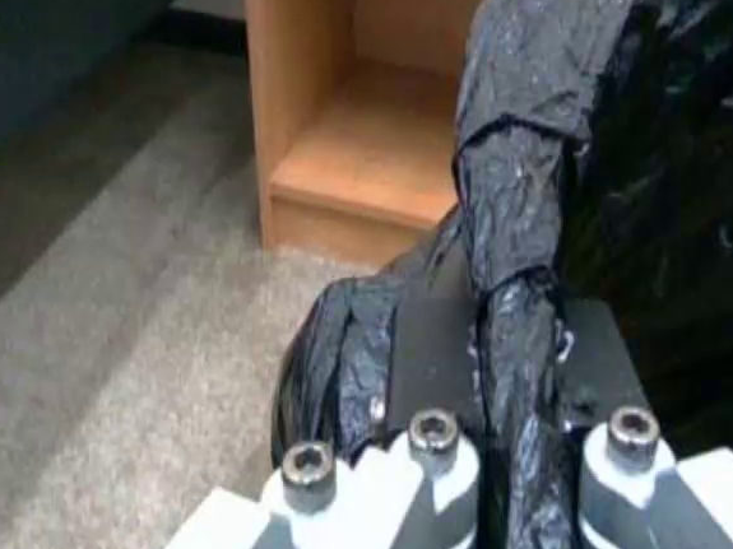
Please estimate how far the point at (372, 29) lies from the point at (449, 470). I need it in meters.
0.877 m
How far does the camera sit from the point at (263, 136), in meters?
0.684 m
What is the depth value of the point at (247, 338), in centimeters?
64.7 cm
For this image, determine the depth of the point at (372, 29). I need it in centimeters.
92.0 cm
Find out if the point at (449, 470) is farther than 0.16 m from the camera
nope
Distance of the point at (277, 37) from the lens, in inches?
26.2 in
